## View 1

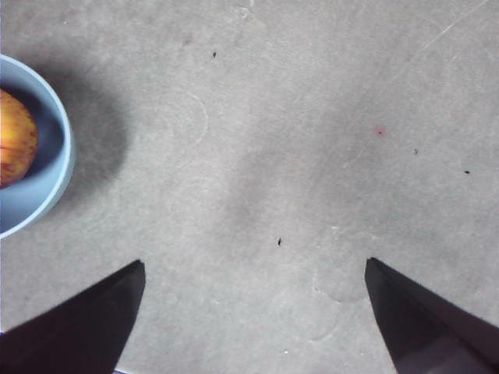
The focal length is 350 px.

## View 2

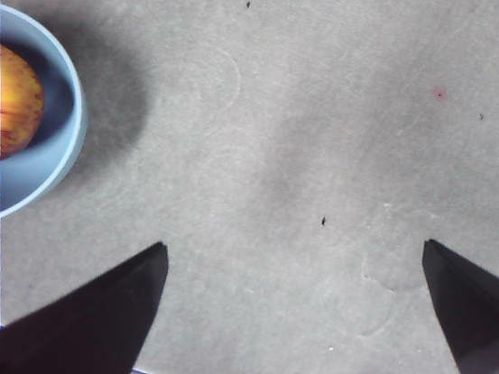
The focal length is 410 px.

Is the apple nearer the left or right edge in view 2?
left
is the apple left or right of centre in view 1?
left
